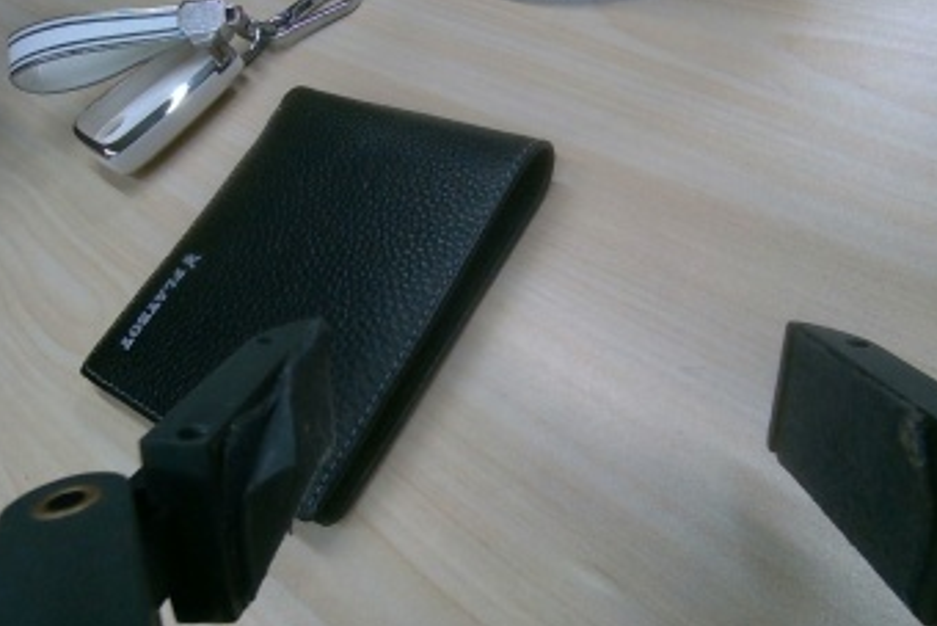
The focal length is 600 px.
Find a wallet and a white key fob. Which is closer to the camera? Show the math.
Wallet: at (356, 230), depth ≈ 16.6 cm
White key fob: at (133, 122), depth ≈ 22.1 cm
Comparison: 16.6 < 22.1
Answer: wallet
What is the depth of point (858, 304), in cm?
14.0
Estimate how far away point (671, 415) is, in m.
0.14
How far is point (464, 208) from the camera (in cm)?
16.0
